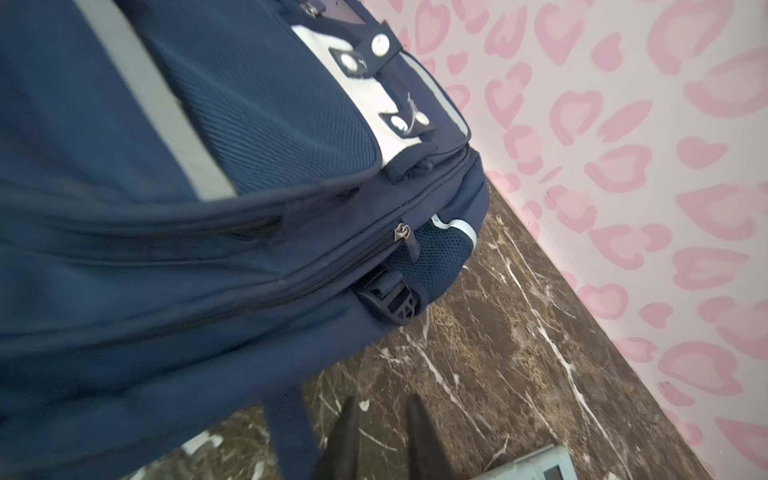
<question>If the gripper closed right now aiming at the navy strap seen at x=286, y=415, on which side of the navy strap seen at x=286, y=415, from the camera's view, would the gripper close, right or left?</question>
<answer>Right.</answer>
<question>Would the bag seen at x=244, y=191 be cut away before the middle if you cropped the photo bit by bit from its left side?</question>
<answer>Yes.</answer>
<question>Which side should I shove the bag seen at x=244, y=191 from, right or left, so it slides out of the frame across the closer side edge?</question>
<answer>Right.</answer>
